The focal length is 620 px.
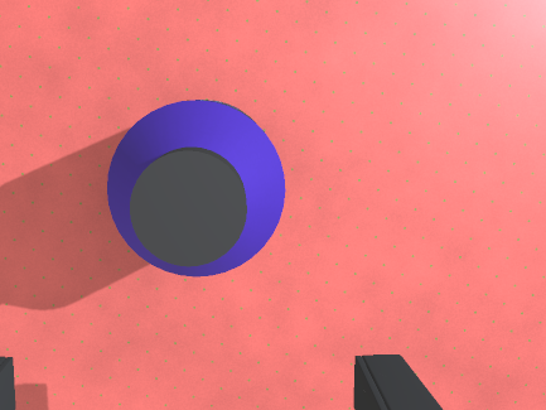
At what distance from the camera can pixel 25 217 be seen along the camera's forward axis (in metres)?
0.27

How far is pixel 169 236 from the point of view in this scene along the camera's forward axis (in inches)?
6.25

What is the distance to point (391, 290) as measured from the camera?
0.28 metres

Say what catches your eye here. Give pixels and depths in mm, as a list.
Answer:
- bottle (196,188): 157 mm

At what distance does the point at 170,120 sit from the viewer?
180 mm

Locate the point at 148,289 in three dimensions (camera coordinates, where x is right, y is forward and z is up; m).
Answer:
(-0.056, 0.276, -0.037)

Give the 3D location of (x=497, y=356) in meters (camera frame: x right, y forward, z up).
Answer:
(0.100, 0.291, -0.068)

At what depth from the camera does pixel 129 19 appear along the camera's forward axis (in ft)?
0.84

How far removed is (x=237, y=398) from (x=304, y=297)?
56mm

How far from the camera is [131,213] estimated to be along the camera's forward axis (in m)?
0.16

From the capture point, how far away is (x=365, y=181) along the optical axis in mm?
274

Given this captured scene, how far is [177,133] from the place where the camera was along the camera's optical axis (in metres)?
0.17
